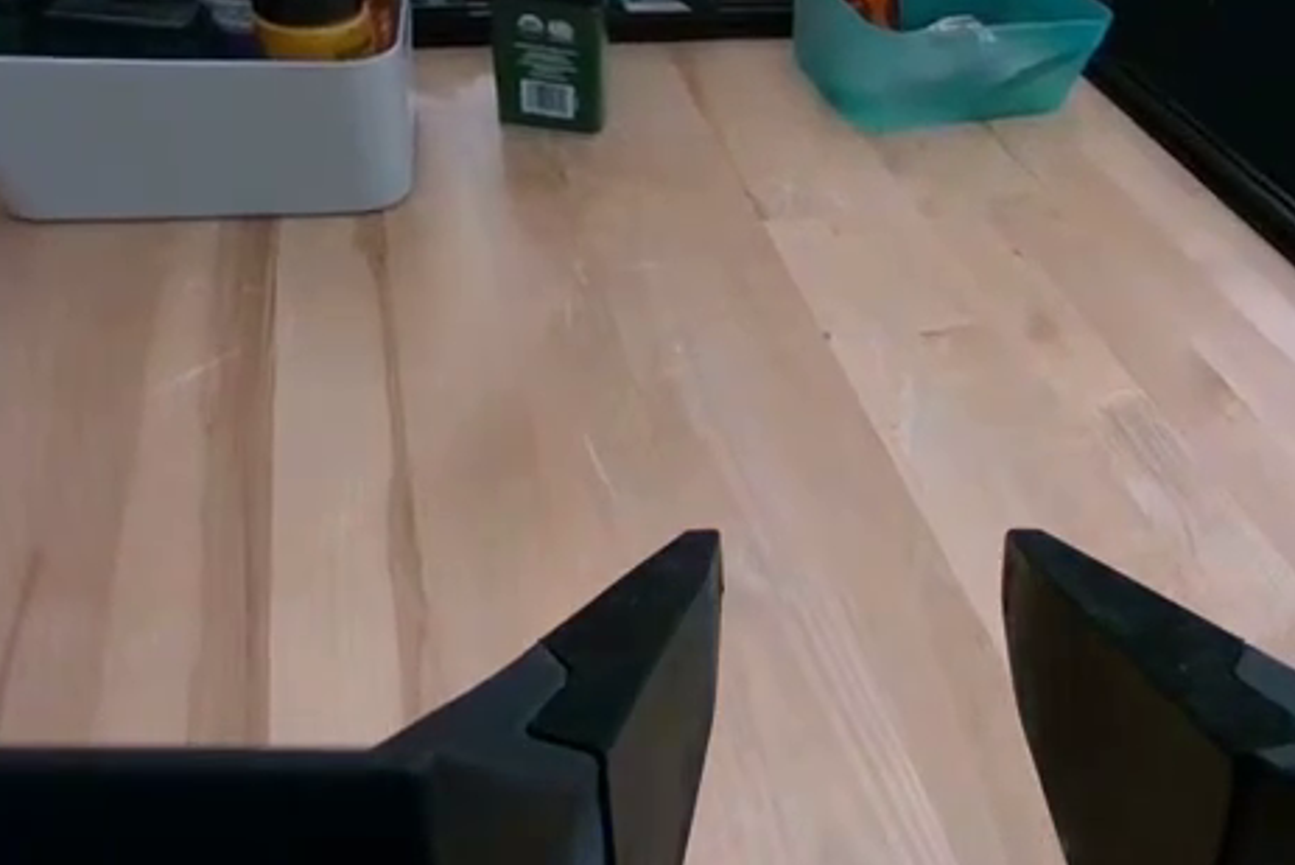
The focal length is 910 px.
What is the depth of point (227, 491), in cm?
32.2
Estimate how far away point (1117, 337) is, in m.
0.456
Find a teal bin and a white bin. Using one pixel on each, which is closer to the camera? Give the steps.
Teal bin: at (927, 76), depth ~ 55.6 cm
White bin: at (102, 138), depth ~ 38.4 cm
Comparison: 38.4 < 55.6
Closer: white bin
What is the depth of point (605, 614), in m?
0.079
